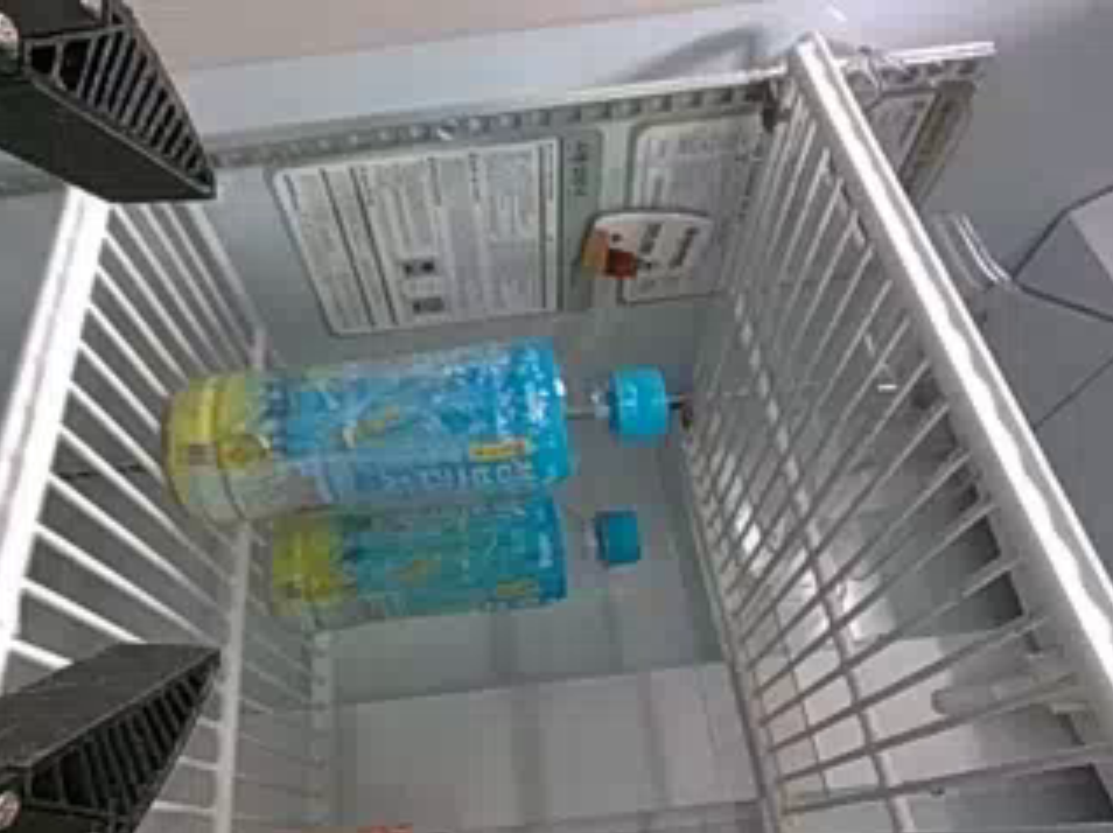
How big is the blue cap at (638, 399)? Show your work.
Actual span ≈ 3.1 cm
Opposite edges: (638, 369), (638, 442)
Span in pixels = 442 − 369 = 73 px
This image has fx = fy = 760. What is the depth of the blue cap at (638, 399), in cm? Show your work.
Distance = focal length × actual span ÷ span in pixels = 760 × 3.1 ÷ 73 = 32.3 cm
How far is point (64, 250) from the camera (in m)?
0.258
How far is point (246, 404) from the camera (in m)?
0.306
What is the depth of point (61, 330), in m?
0.241
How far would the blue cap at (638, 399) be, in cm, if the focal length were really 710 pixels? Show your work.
Distance = focal length × actual span ÷ span in pixels = 710 × 3.1 ÷ 73 = 30.2 cm
